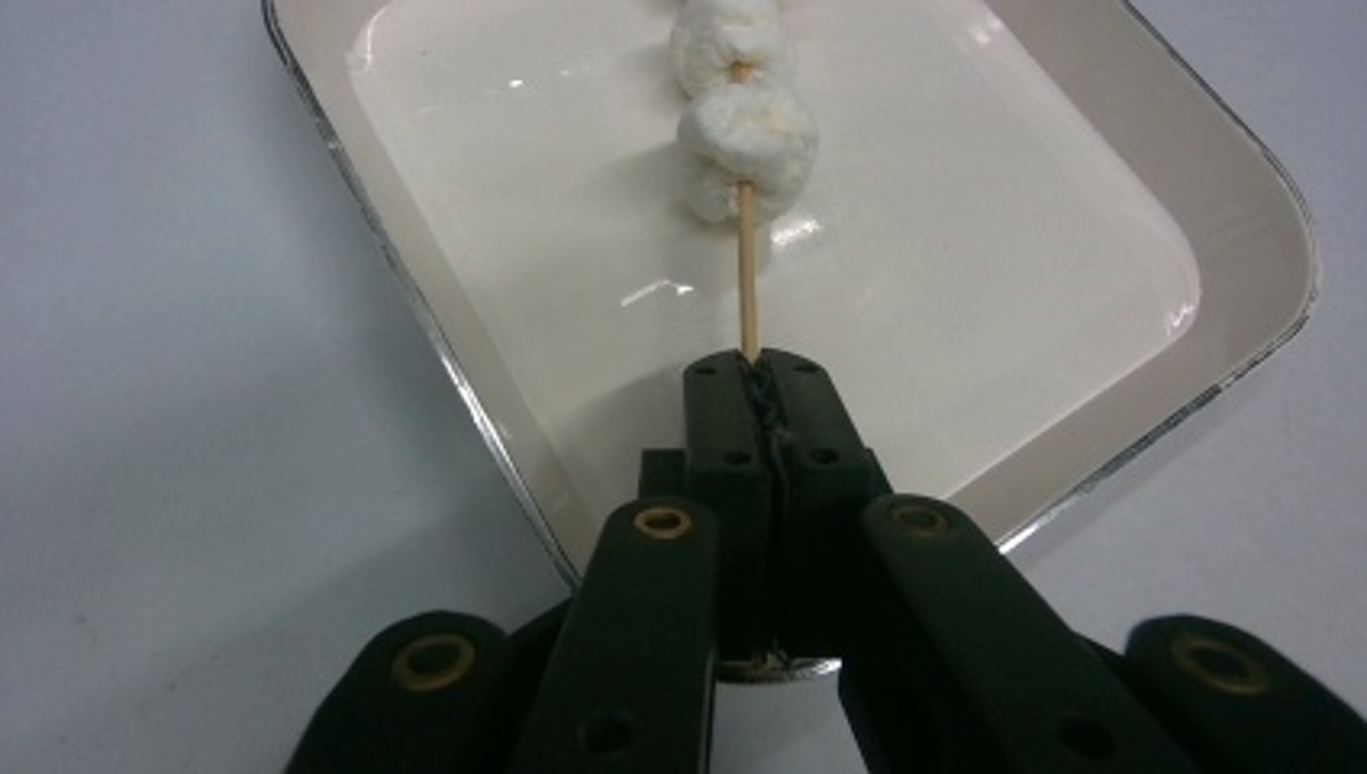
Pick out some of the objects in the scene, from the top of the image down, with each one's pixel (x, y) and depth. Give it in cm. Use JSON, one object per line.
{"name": "white marshmallow", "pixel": [756, 130], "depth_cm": 10.9}
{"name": "white tray", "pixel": [1023, 243], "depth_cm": 13.8}

